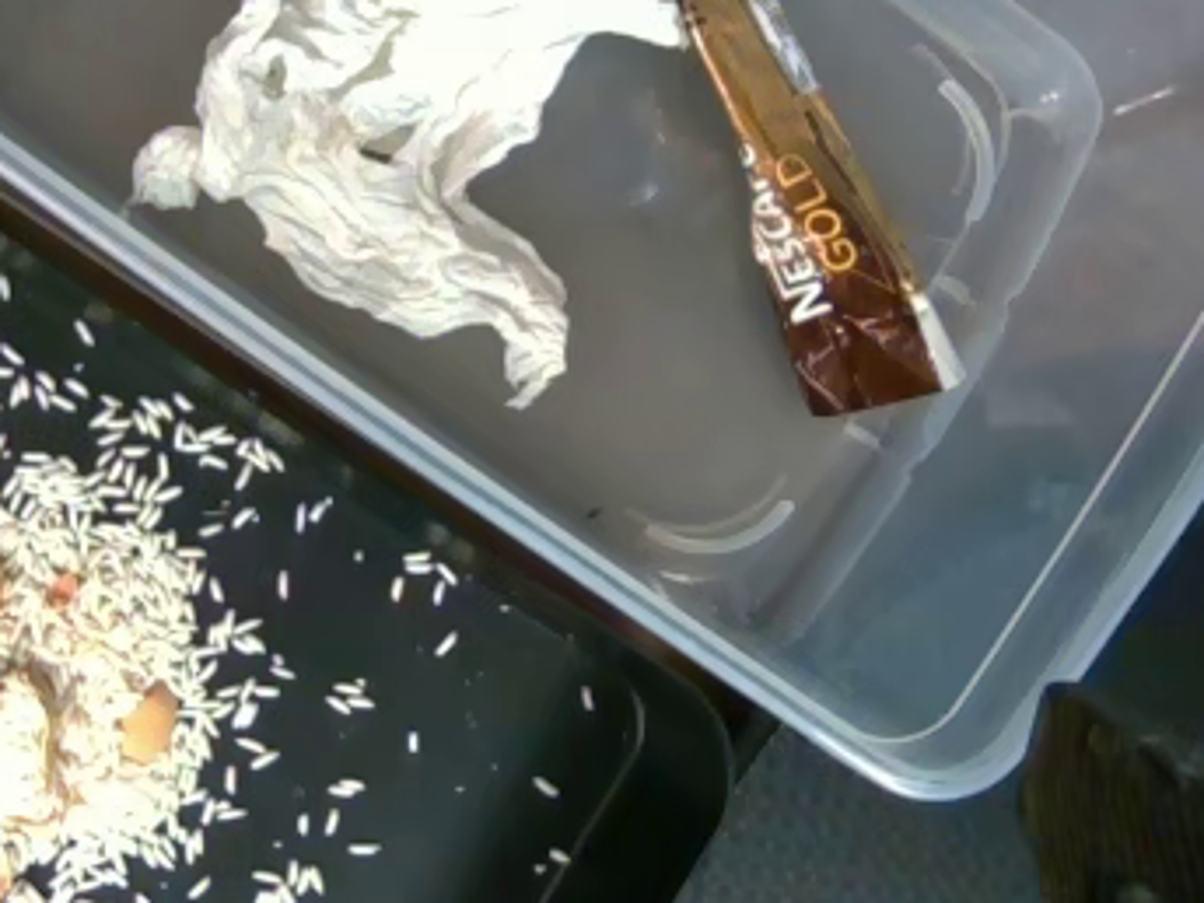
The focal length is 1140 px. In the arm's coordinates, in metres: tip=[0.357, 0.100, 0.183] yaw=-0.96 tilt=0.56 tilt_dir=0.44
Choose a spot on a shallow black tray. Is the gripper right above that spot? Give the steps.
Shallow black tray: pixel (516, 733)
Going straight down, the gripper lands at: (397, 556)
Offset right in the picture ≈ 0.030 m
Offset up in the picture ≈ -0.044 m
Picture right, in the arm's axes = (cos(yaw), sin(yaw)) = (cos(-0.96), sin(-0.96)) = (0.574, -0.819)
Picture up, in the arm's axes = (-sin(yaw), cos(yaw)) = (0.819, 0.574)
Move = offset right × picture right + offset up × picture up = 0.030 × (0.574, -0.819) + (-0.044) × (0.819, 0.574) = (-0.019, -0.050) m
Target = tip + move = (0.357, 0.100) + (-0.019, -0.050) = (0.338, 0.050) m
Length of the move = √((-0.019)² + (-0.050)²) = 0.053 m
Lined up (within 0.02 m)? 0.053 ≥ 0.02, so no
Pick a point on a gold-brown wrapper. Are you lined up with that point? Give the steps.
Gold-brown wrapper: pixel (778, 117)
Going straight down, the gripper lands at: (397, 556)
Offset right in the picture ≈ 0.088 m
Offset up in the picture ≈ 0.107 m
Picture right, in the arm's axes = (cos(yaw), sin(yaw)) = (cos(-0.96), sin(-0.96)) = (0.574, -0.819)
Picture up, in the arm's axes = (-sin(yaw), cos(yaw)) = (0.819, 0.574)
Move = offset right × picture right + offset up × picture up = 0.088 × (0.574, -0.819) + 0.107 × (0.819, 0.574) = (0.138, -0.011) m
Target = tip + move = (0.357, 0.100) + (0.138, -0.011) = (0.495, 0.089) m
Length of the move = √(0.138² + (-0.011)²) = 0.138 m
Lined up (within 0.02 m)? 0.138 ≥ 0.02, so no
